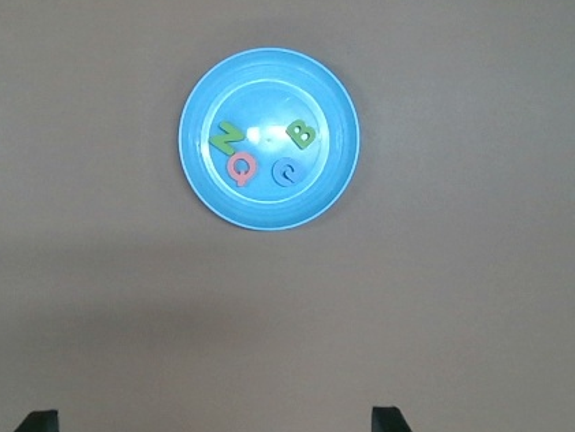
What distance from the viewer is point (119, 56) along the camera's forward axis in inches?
23.15

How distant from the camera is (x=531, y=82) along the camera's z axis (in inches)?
24.16

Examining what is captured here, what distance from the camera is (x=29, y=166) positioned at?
592 millimetres

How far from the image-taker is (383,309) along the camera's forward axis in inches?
24.60

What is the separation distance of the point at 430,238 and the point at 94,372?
0.43 metres

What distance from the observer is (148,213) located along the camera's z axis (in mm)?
603

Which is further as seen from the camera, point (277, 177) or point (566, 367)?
point (566, 367)

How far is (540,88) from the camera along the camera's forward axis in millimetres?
615

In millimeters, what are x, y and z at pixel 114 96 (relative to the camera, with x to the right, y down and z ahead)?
(-198, -136, 591)

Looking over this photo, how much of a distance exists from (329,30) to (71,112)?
12.08 inches

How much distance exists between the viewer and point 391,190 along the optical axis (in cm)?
61.5

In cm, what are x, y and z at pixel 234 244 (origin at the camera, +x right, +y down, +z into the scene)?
(-6.2, 3.3, 61.0)

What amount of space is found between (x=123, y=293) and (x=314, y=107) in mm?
307

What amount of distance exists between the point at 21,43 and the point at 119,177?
18.8 centimetres

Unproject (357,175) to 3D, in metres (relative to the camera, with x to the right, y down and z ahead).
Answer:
(0.078, -0.046, 0.612)

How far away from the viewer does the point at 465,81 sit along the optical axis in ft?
2.00

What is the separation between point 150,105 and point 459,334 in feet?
1.46

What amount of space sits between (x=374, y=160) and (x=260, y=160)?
13.1cm

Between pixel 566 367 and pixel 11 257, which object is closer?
pixel 11 257

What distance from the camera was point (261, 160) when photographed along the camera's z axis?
0.60 meters

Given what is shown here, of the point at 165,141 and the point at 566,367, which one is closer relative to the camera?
the point at 165,141
